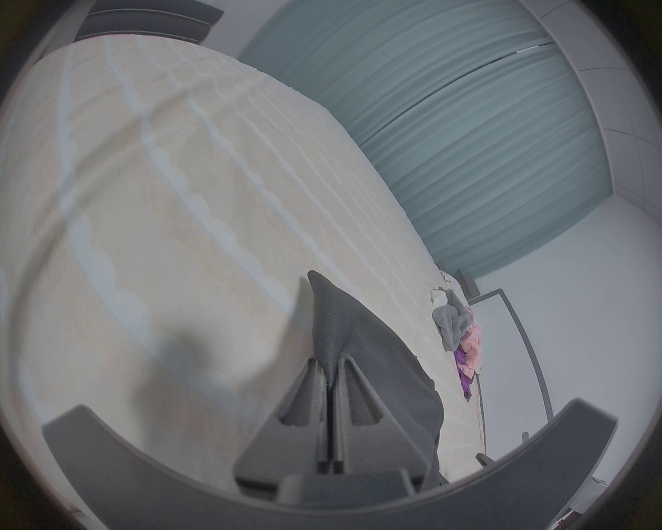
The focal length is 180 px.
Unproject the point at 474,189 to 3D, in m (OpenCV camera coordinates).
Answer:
(1.195, -0.626, 1.158)

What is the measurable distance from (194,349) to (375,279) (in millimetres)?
246

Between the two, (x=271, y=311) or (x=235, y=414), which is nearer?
(x=235, y=414)

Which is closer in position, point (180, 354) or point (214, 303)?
point (180, 354)

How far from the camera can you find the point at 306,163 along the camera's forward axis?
27.4cm

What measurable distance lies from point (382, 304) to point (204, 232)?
0.772 feet

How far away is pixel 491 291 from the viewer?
1306 millimetres

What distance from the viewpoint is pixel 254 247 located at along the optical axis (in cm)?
13.3

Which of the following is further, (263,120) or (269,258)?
(263,120)

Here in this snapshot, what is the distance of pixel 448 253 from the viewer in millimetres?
1534

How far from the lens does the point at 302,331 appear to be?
13.4 cm

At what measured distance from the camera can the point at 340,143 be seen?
61.6 cm

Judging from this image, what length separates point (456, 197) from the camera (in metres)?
1.255

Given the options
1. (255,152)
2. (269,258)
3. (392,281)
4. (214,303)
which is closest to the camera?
(214,303)

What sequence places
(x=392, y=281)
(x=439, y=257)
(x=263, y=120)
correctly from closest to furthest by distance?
(x=263, y=120), (x=392, y=281), (x=439, y=257)

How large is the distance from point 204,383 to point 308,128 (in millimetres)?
530

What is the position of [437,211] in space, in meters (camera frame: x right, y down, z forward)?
(0.929, -0.464, 1.372)

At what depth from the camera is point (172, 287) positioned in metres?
0.078

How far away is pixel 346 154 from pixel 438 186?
110.3cm

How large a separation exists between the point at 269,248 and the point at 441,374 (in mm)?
474

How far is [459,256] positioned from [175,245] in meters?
1.968

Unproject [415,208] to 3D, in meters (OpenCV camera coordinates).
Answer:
(0.739, -0.494, 1.421)

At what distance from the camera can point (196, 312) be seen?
0.083 metres
